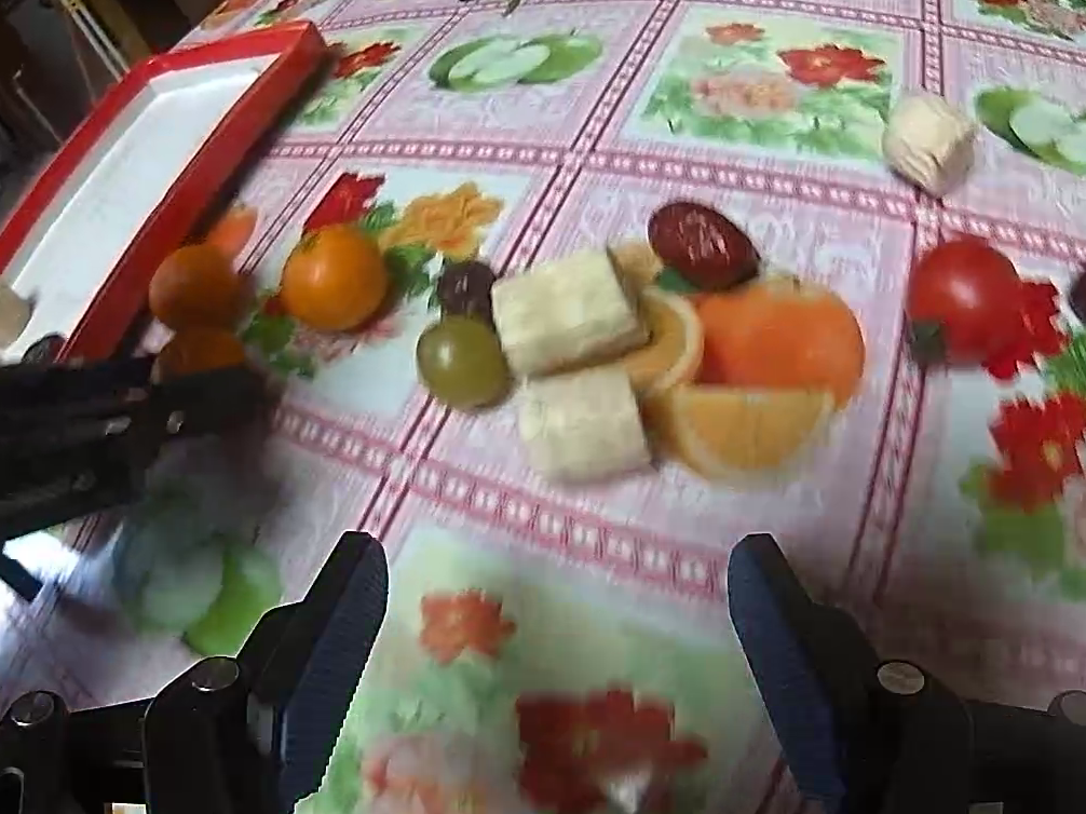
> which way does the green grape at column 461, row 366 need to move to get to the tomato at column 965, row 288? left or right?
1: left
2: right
2
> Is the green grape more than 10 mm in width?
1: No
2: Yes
2
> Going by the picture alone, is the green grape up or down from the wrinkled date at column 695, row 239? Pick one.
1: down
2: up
1
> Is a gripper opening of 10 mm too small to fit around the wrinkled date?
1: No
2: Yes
2
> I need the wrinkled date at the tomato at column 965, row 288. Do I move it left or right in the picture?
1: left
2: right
2
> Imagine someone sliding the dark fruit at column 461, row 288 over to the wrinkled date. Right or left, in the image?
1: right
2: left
1
